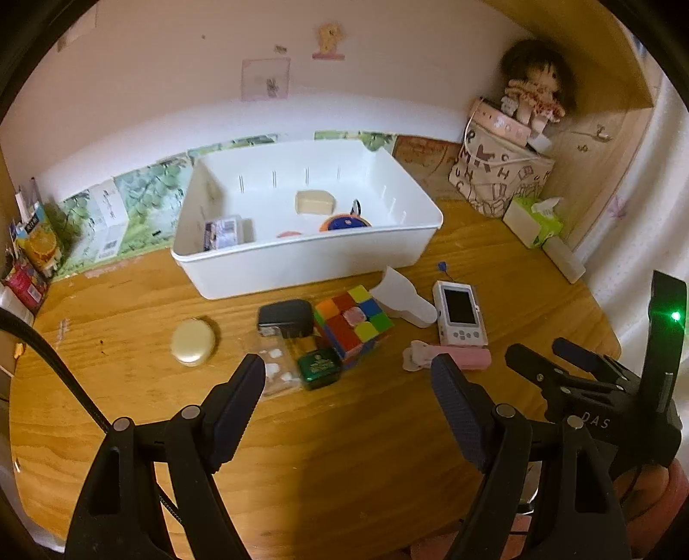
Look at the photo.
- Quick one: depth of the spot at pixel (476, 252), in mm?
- approximately 407 mm
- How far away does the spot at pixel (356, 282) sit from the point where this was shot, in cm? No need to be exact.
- approximately 34 cm
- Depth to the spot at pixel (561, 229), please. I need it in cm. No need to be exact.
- approximately 44 cm
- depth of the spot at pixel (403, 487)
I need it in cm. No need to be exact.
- approximately 20 cm
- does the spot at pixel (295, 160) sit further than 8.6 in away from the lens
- yes
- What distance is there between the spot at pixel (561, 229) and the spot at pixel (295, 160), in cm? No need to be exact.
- approximately 58 cm
